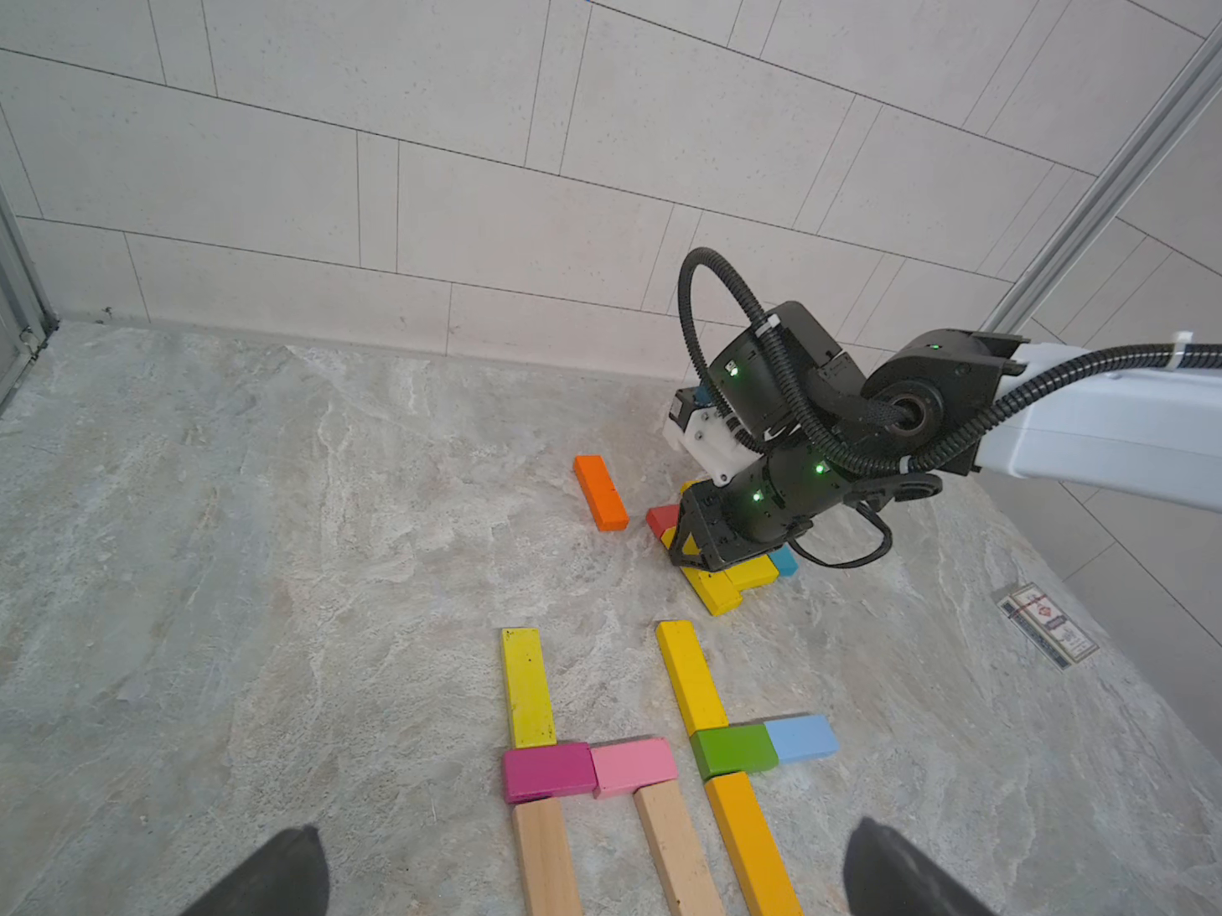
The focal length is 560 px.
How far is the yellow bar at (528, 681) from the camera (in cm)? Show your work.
True span ≈ 8.2 cm
Edge pixels: (523, 628), (535, 746)
Span in the image = √((535 − 523)² + (746 − 628)²) = 119 px
Distance from the camera = focal length × true span / span in the image = 560 × 8.2 / 119 = 38.6 cm
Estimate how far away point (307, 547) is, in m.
0.43
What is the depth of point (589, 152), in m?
0.55
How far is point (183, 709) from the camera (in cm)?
34.0
